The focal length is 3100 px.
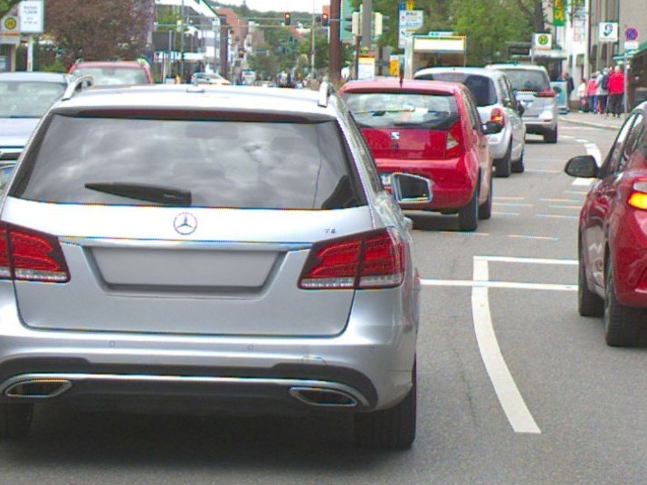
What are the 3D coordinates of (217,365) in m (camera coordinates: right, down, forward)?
(-0.39, 0.45, 11.35)

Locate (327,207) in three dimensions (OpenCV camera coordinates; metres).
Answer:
(0.01, -0.13, 11.52)

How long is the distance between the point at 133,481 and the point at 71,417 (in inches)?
14.7

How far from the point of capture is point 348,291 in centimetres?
1147

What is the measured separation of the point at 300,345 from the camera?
37.5ft

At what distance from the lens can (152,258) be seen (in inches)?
451

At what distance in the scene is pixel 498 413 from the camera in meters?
14.5

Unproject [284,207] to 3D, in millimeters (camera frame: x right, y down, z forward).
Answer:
(-145, -129, 11476)

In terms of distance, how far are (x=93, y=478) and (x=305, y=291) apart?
3.54ft

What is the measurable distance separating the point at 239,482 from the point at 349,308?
80 centimetres

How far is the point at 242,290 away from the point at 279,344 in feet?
0.80

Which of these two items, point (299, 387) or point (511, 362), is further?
point (511, 362)

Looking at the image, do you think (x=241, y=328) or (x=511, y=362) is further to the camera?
(x=511, y=362)

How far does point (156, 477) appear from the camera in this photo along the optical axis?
462 inches

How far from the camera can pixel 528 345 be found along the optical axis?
59.9ft

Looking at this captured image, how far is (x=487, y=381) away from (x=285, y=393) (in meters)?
4.59

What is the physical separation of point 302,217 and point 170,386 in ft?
2.63

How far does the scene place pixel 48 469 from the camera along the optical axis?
1199 centimetres

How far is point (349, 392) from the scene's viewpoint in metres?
11.3

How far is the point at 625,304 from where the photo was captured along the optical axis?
20.3m
